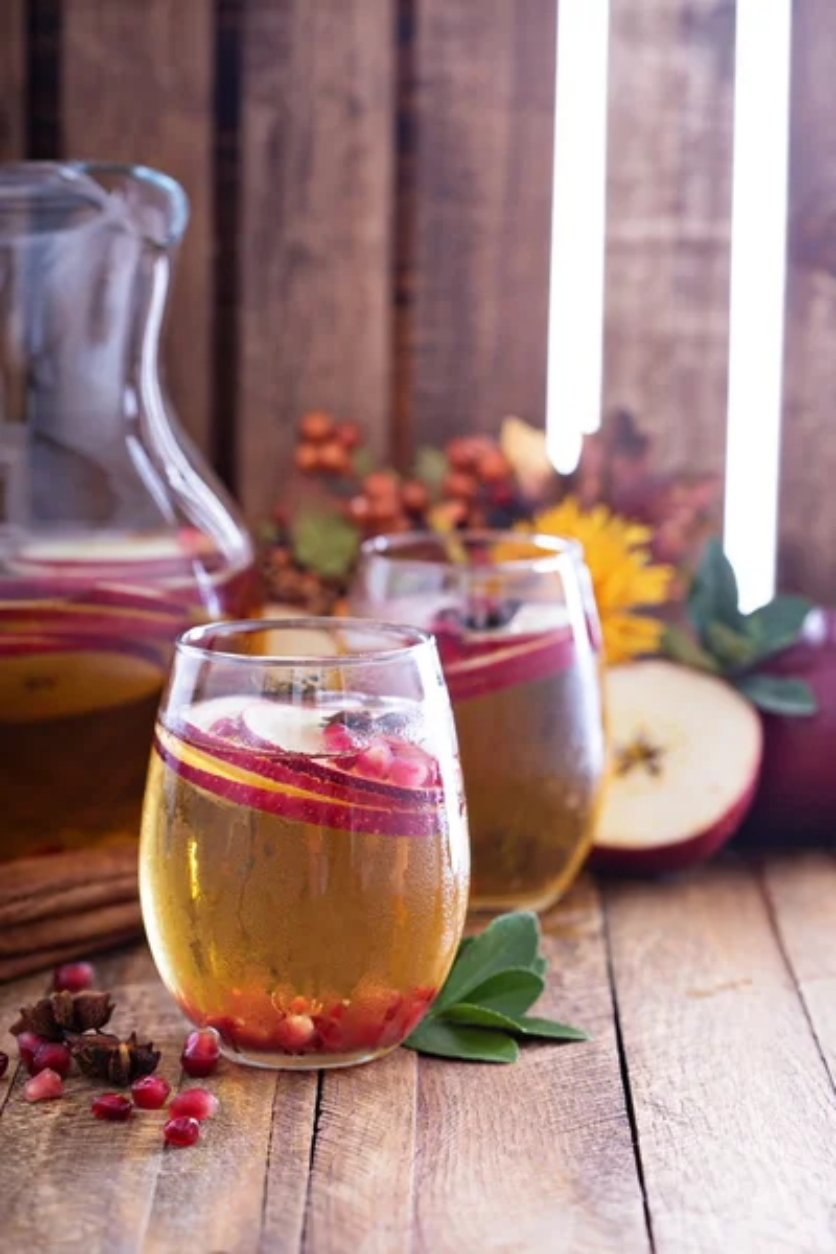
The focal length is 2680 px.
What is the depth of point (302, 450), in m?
1.033
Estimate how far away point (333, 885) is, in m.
0.677
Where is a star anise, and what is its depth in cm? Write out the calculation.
Position in the image: (65, 1014)
Endpoints: (11, 1027), (111, 1006)
Size in the image = √((111 - 11)² + (1027 - 1006)²) = 102 px
Actual size ≈ 2.8 cm
Distance from the camera = focal length · actual size / size in the image = 2680 · 2.8 / 102 = 73.6 cm
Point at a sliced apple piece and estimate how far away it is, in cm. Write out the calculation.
Position in the image: (674, 768)
Endpoints: (655, 872), (690, 669)
Size in the image = √((690 - 655)² + (872 - 669)²) = 206 px
Actual size ≈ 6.9 cm
Distance from the camera = focal length · actual size / size in the image = 2680 · 6.9 / 206 = 89.8 cm
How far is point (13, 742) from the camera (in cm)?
80.2
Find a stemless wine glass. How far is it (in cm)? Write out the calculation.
Position in the image: (304, 837)
Endpoints: (304, 619), (304, 1066)
Size in the image = 1066 - 619 = 447 px
Actual size ≈ 11.4 cm
Distance from the camera = focal length · actual size / size in the image = 2680 · 11.4 / 447 = 68.3 cm
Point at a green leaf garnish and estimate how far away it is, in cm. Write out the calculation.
Position in the image: (492, 997)
Endpoints: (450, 1056), (538, 920)
Size in the image = √((538 - 450)² + (1056 - 920)²) = 162 px
Actual size ≈ 4.5 cm
Distance from the camera = focal length · actual size / size in the image = 2680 · 4.5 / 162 = 74.4 cm
